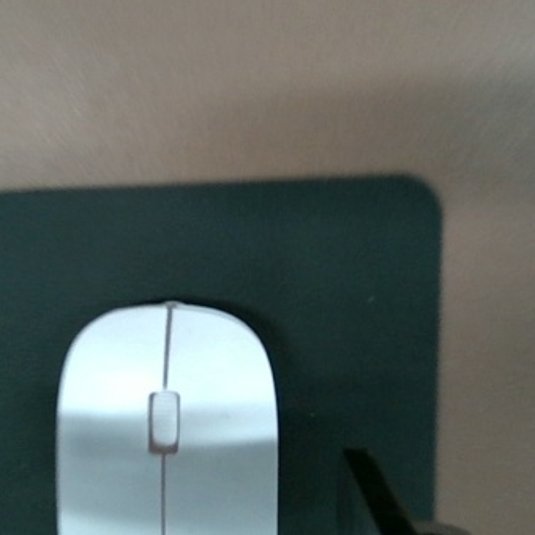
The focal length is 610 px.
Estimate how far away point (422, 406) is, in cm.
16.6
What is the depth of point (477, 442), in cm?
16.6
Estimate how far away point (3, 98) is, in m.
0.164
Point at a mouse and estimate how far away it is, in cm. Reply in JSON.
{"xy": [168, 409], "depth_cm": 15.0}
